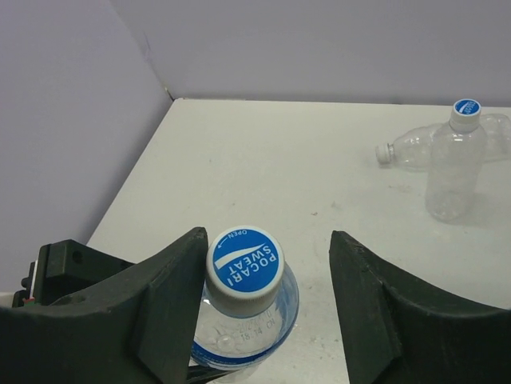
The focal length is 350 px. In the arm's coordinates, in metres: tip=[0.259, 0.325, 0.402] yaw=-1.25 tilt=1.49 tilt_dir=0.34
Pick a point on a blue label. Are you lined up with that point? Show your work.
Blue label: at (247, 260)
Where the gripper would land if it went straight down: (347, 371)
Gap right in the picture ≈ -0.004 m
Gap up in the picture ≈ -0.016 m (measured parallel to the ground, though from here the point appears above the landing spot)
Picture right, in the arm's axes = (cos(yaw), sin(yaw)) = (cos(-1.25), sin(-1.25)) = (0.315, -0.949)
Picture up, in the arm's axes = (-sin(yaw), cos(yaw)) = (0.949, 0.315)
Move = gap right * picture right + gap up * picture up = -0.004 * (0.315, -0.949) + (-0.016) * (0.949, 0.315) = (-0.016, -0.001) m
Goal = tip + move = (0.259, 0.325) + (-0.016, -0.001) = (0.243, 0.324) m
Distance to move = sqrt((-0.016)^2 + (-0.001)^2) = 0.016 m
Lined up (within 0.02 m)? 0.016 < 0.02, so yes
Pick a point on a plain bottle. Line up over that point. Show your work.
Plain bottle: at (459, 139)
Where the gripper would land if it went straight down: (347, 371)
Gap right in the picture ≈ 0.177 m
Gap up in the picture ≈ 0.222 m
Picture right, in the arm's axes = (cos(yaw), sin(yaw)) = (cos(-1.25), sin(-1.25)) = (0.315, -0.949)
Picture up, in the arm's axes = (-sin(yaw), cos(yaw)) = (0.949, 0.315)
Move = gap right * picture right + gap up * picture up = 0.177 * (0.315, -0.949) + 0.222 * (0.949, 0.315) = (0.266, -0.098) m
Goal = tip + move = (0.259, 0.325) + (0.266, -0.098) = (0.525, 0.227) m
Distance to move = sqrt(0.266^2 + (-0.098)^2) = 0.283 m
Already lined up (within 0.02 m)? 0.283 >= 0.02, so no
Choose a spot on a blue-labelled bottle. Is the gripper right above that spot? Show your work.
Blue-labelled bottle: at (250, 295)
Where the gripper would land if it went straight down: (347, 371)
Gap right in the picture ≈ -0.003 m
Gap up in the picture ≈ -0.029 m (measured parallel to the ground, though from here the point appears above the landing spot)
Picture right, in the arm's axes = (cos(yaw), sin(yaw)) = (cos(-1.25), sin(-1.25)) = (0.315, -0.949)
Picture up, in the arm's axes = (-sin(yaw), cos(yaw)) = (0.949, 0.315)
Move = gap right * picture right + gap up * picture up = -0.003 * (0.315, -0.949) + (-0.029) * (0.949, 0.315) = (-0.028, -0.006) m
Goal = tip + move = (0.259, 0.325) + (-0.028, -0.006) = (0.231, 0.319) m
Distance to move = sqrt((-0.028)^2 + (-0.006)^2) = 0.029 m
Lined up (within 0.02 m)? 0.029 >= 0.02, so no
